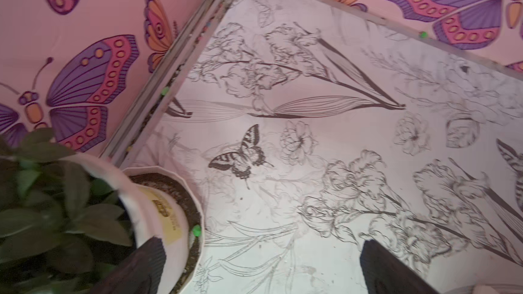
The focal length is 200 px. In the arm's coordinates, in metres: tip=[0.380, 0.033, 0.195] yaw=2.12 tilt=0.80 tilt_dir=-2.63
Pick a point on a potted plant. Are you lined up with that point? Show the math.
Potted plant: at (46, 208)
Where the gripper would land if it went straight down: (258, 224)
Offset right in the image ≈ -0.121 m
Offset up in the image ≈ 0.018 m
Image right, in the arm's axes = (cos(yaw), sin(yaw)) = (cos(2.12), sin(2.12)) = (-0.522, 0.853)
Image up, in the arm's axes = (-sin(yaw), cos(yaw)) = (-0.853, -0.522)
Move = offset right × image right + offset up × image up = -0.121 × (-0.522, 0.853) + 0.018 × (-0.853, -0.522) = (0.048, -0.113) m
New position = tip + move = (0.380, 0.033) + (0.048, -0.113) = (0.428, -0.080) m
Length of the move = √(0.048² + (-0.113)²) = 0.123 m
Lined up (within 0.02 m)? 0.123 ≥ 0.02, so no
